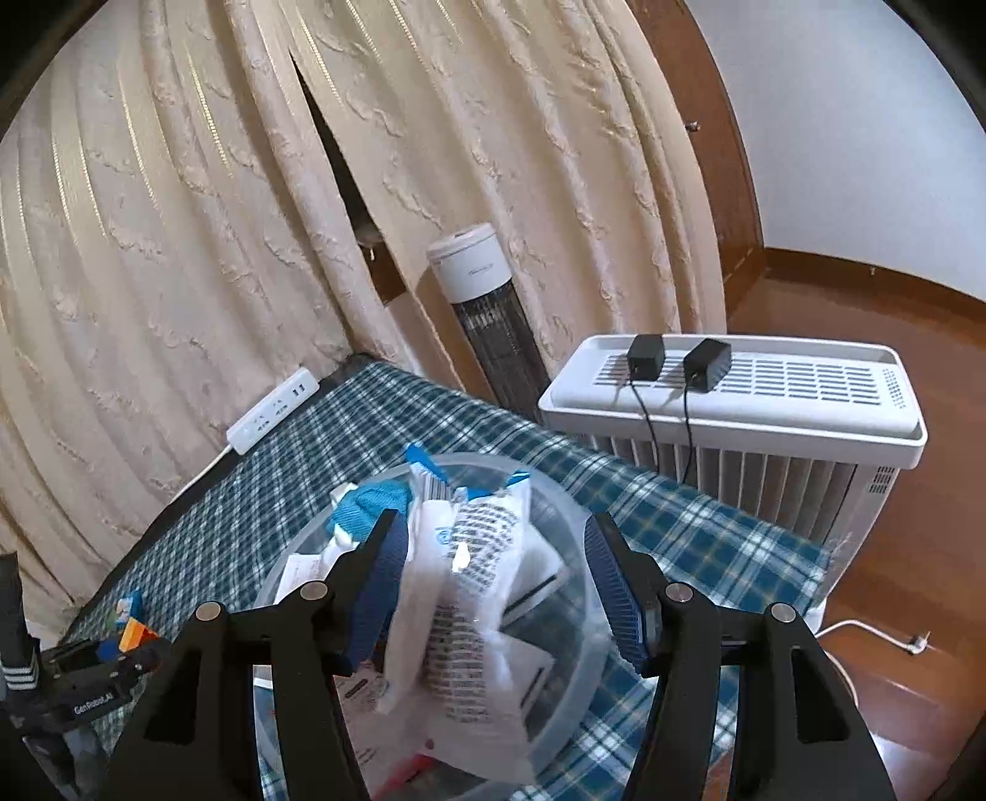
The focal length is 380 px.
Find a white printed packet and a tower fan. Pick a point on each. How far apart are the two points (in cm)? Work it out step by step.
White printed packet: at (467, 585), depth ≈ 12.6 cm
Tower fan: at (486, 321), depth ≈ 63.2 cm
Offset in the image plane ≈ 22.4 cm
Depth offset = 63.2 - 12.6 = 50.6 cm
Straight-line distance = sqrt(offset in the image plane^2 + depth offset^2) = sqrt(22.4^2 + 50.6^2) = 55.3 cm
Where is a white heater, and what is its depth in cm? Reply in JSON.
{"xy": [738, 407], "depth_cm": 38.3}
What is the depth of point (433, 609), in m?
0.12
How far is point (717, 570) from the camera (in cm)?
14.5
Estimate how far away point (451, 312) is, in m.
0.65
